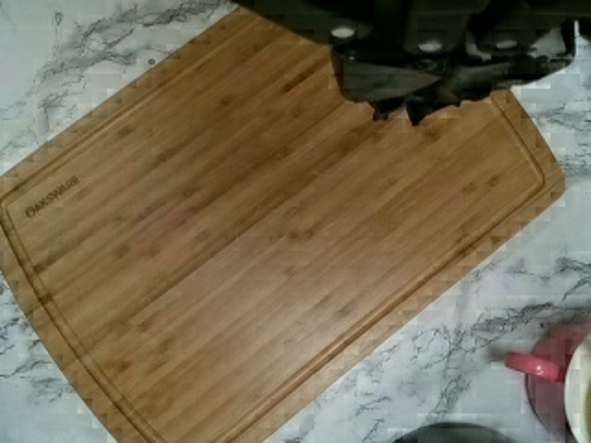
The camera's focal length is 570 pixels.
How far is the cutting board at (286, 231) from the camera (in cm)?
47.4
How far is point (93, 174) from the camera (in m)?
0.469
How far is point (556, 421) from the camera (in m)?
0.438
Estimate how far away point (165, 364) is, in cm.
44.3
